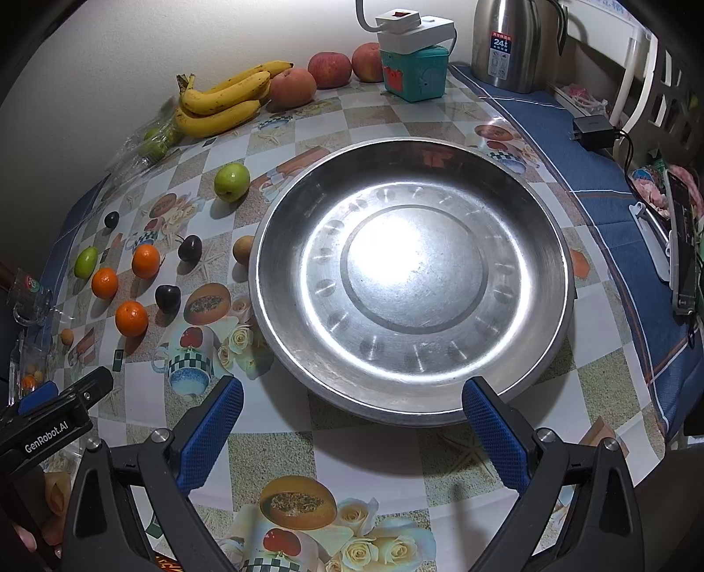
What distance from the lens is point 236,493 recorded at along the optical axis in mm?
146

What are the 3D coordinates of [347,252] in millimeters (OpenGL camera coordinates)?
(-3, 40, -213)

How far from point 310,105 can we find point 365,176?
0.718ft

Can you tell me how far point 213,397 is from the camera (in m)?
0.087

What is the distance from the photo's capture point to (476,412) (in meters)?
0.091

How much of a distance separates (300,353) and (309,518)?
11.3 centimetres

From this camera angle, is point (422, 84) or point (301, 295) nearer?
point (301, 295)

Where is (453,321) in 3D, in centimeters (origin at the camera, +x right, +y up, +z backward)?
(7.2, -1.3, -17.9)

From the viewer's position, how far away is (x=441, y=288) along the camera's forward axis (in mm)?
190

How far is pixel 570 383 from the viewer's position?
5.70 inches

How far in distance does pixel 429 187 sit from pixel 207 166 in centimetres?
29.1

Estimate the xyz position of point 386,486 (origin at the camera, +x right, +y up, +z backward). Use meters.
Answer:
(0.023, -0.115, -0.139)

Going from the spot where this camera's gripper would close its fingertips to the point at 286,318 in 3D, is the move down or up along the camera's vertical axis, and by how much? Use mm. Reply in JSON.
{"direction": "up", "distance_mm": 26}

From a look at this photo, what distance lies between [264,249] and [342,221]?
7.4 cm

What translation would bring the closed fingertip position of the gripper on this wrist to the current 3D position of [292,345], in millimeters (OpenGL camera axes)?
(-37, 10, -33)

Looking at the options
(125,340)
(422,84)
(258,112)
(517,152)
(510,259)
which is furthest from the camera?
(258,112)

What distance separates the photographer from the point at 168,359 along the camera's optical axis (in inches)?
7.76

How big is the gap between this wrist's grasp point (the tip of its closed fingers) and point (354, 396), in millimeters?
20

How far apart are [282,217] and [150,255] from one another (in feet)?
0.514

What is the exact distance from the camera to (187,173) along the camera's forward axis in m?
0.306

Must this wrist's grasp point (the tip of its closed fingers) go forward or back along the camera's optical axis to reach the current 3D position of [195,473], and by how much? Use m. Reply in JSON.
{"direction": "back", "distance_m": 0.069}

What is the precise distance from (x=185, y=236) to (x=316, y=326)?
0.196 metres

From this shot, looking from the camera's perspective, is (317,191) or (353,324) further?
(317,191)

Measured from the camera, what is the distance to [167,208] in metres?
0.286

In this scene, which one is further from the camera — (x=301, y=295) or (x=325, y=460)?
(x=301, y=295)

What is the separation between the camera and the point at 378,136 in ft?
0.876

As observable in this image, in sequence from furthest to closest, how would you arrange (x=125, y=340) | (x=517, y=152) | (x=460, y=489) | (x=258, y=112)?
(x=258, y=112)
(x=517, y=152)
(x=125, y=340)
(x=460, y=489)
